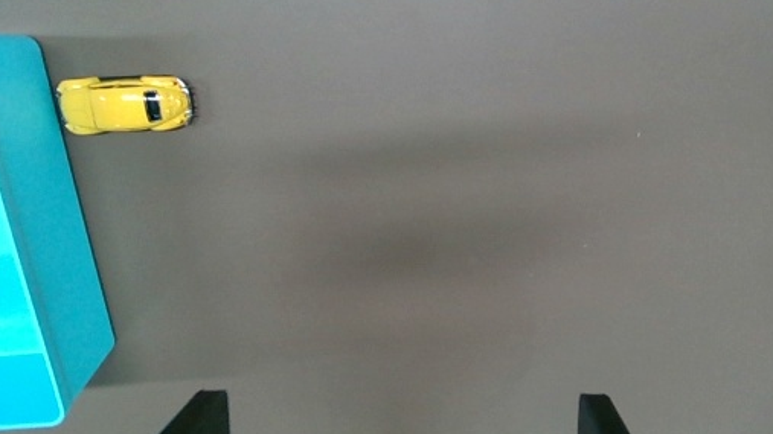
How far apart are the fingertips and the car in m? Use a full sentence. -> The car lies roughly 0.431 meters from the fingertips.
